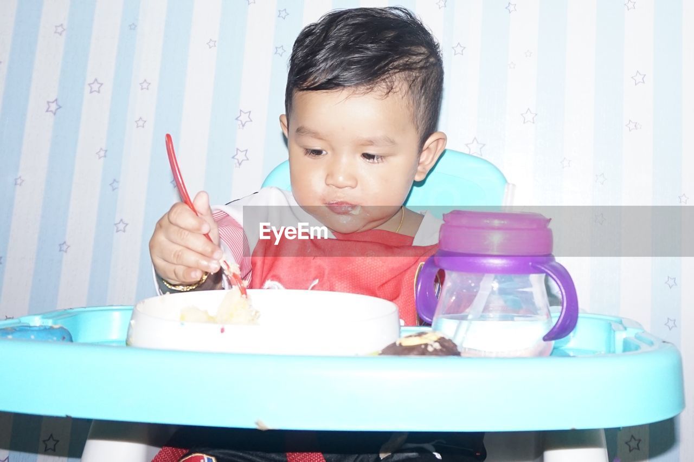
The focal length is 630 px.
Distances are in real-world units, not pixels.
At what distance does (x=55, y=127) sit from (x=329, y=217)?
1.97ft

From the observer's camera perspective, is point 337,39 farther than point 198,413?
Yes

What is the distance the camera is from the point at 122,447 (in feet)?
2.09

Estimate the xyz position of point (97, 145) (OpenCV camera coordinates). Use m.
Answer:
(-0.47, -0.16, 1.19)

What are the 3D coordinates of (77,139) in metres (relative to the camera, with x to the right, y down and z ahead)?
(-0.51, -0.17, 1.19)

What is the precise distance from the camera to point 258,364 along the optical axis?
42 centimetres

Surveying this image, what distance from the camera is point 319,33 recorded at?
0.98 m

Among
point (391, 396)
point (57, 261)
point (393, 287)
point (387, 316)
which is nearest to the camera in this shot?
point (391, 396)

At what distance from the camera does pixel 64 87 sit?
47.1 inches

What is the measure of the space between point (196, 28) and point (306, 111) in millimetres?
442

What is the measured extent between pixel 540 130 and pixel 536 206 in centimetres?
14

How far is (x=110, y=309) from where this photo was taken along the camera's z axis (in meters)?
0.72

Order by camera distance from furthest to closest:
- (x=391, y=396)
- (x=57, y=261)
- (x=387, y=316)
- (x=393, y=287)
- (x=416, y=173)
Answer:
(x=57, y=261)
(x=416, y=173)
(x=393, y=287)
(x=387, y=316)
(x=391, y=396)

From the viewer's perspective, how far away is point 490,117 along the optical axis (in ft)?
3.80

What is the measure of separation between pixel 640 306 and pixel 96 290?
995mm

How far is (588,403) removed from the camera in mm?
424

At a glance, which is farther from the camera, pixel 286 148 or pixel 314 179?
pixel 286 148

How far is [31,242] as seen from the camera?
1197mm

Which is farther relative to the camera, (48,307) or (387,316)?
(48,307)

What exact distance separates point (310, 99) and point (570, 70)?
21.3 inches

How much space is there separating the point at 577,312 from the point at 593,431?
0.12 m

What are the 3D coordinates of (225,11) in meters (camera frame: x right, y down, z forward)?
(-0.23, -0.41, 1.19)

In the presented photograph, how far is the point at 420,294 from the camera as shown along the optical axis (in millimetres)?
652
